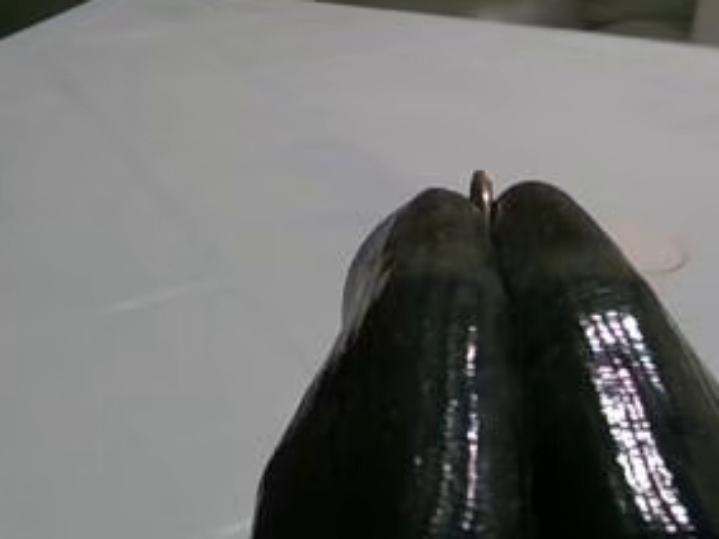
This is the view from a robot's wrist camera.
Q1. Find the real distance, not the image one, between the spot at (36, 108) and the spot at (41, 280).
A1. roughly 0.187 metres

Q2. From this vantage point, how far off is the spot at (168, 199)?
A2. roughly 0.412 metres

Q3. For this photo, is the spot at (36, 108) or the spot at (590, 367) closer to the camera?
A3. the spot at (590, 367)

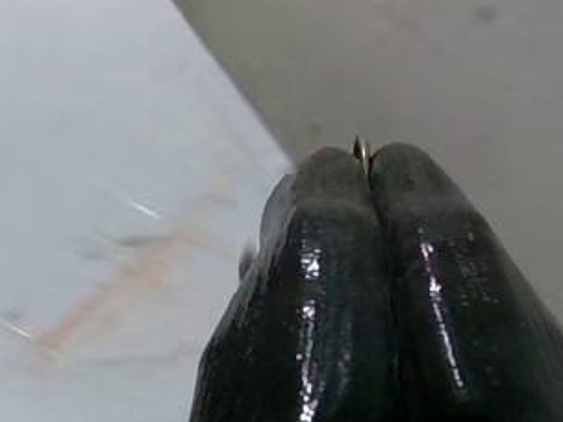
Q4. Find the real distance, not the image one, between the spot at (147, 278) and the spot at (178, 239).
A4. roughly 0.041 metres

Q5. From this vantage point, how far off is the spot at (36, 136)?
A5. roughly 0.461 metres

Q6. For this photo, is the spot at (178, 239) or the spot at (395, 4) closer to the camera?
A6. the spot at (178, 239)

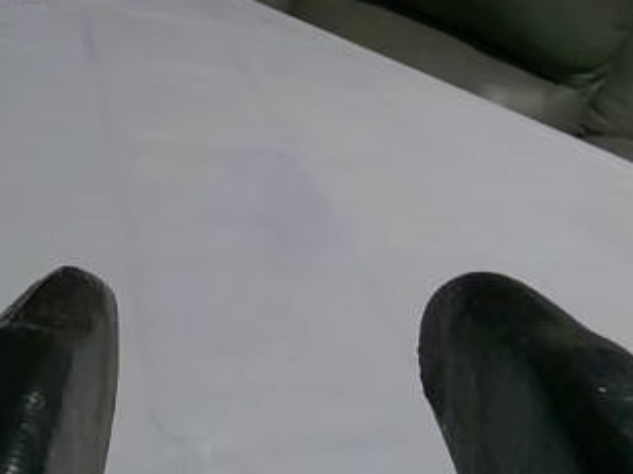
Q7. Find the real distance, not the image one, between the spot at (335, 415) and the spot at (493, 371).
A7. roughly 0.183 metres

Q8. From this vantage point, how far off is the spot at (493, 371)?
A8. roughly 0.088 metres

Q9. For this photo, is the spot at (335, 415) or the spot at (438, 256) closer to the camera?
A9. the spot at (335, 415)

